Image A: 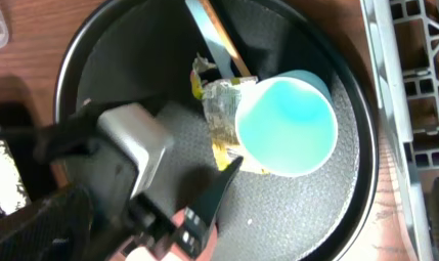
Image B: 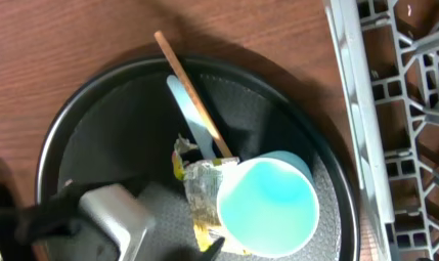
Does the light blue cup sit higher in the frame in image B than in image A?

no

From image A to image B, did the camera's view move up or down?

up

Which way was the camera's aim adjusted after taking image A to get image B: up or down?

up

